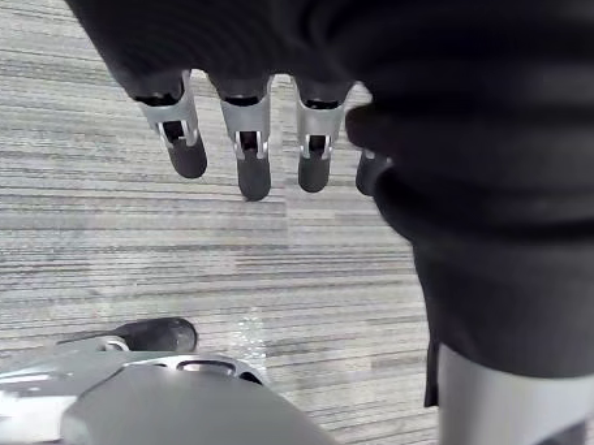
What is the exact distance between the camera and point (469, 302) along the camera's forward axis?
71mm

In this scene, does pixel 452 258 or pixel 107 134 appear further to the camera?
pixel 107 134

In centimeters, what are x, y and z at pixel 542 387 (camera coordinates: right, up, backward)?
(4.5, -3.0, -7.1)

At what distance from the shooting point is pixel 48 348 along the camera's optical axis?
51.6 cm

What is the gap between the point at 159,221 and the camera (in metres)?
0.580

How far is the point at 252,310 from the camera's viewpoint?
1.950 feet

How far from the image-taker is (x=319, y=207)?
0.660 metres

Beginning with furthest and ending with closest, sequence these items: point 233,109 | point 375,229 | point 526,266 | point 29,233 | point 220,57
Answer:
point 375,229 > point 29,233 > point 233,109 > point 220,57 > point 526,266

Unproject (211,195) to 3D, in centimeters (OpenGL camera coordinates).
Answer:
(-13.1, 3.9, -60.8)

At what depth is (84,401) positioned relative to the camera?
0.440ft

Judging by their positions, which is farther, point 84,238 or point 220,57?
point 84,238

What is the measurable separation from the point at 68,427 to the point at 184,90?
0.369ft

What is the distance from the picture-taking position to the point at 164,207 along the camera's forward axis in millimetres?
586

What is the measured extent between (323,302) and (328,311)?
0.057 ft

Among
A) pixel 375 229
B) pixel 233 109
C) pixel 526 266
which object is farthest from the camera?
pixel 375 229

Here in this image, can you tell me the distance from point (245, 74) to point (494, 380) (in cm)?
8.4

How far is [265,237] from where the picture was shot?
0.620 metres

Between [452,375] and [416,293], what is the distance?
0.654m

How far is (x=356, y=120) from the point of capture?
0.248 ft

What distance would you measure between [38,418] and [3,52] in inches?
23.97

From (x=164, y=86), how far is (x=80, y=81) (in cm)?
56.9

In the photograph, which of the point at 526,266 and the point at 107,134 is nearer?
the point at 526,266

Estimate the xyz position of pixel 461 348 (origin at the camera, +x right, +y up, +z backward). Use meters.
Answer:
(0.032, -0.025, -0.077)
